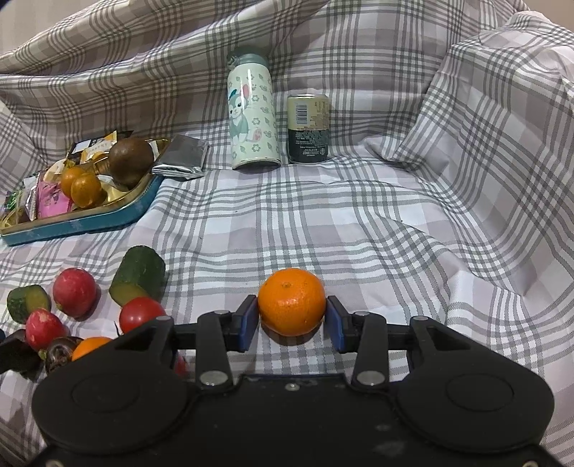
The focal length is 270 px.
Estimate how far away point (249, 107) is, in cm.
31.3
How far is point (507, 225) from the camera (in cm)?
19.7
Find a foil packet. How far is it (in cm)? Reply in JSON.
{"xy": [183, 156], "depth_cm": 32.5}
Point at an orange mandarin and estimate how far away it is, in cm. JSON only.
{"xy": [291, 300], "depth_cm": 13.2}
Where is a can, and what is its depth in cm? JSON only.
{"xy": [309, 129], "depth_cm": 33.0}
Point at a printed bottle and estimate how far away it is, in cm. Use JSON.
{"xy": [253, 119], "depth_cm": 31.3}
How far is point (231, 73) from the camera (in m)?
0.32
